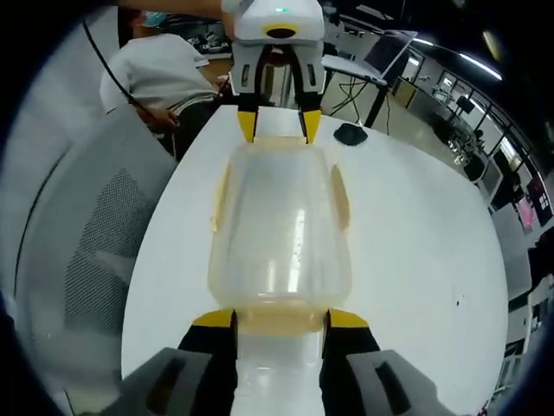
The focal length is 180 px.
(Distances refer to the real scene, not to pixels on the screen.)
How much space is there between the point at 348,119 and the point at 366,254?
6.186ft

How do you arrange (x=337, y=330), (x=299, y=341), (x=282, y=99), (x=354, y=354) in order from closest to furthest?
(x=354, y=354) < (x=337, y=330) < (x=299, y=341) < (x=282, y=99)

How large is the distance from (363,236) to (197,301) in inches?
10.09

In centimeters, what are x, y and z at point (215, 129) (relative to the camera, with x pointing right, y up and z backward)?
(-14.1, 21.0, -36.5)

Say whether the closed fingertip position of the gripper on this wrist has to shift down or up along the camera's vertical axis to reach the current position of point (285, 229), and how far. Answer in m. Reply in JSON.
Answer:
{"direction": "up", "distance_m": 0.046}

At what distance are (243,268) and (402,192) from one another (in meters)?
0.359

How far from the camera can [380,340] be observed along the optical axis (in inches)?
7.29

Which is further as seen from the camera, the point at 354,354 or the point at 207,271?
the point at 207,271

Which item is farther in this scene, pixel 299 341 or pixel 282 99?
pixel 282 99

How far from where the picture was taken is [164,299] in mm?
188

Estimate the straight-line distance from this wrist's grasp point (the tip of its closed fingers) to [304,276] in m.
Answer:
0.053

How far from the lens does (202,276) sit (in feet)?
0.697

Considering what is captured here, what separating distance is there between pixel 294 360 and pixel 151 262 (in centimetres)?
23.0

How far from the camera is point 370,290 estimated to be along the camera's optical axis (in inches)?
8.74

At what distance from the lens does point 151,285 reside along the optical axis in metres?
0.193

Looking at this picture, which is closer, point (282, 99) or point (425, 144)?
point (282, 99)

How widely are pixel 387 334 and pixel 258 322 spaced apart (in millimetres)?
210

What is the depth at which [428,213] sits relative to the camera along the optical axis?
312mm

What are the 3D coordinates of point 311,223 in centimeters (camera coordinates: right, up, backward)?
(3.8, -0.2, -20.3)

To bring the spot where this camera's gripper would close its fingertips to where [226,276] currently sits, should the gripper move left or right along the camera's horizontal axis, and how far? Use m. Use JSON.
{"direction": "left", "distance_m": 0.063}

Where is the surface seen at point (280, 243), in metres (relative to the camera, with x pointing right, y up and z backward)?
(0.003, -0.023, -0.193)

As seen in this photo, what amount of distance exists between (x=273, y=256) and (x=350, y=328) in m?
0.117

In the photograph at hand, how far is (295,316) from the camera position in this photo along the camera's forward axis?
11.0 centimetres

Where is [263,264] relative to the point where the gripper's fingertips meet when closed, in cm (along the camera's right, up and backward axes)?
(-2.5, 1.1, -5.3)

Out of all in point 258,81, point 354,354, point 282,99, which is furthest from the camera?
point 282,99

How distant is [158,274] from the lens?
203 millimetres

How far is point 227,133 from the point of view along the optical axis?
14.07 inches
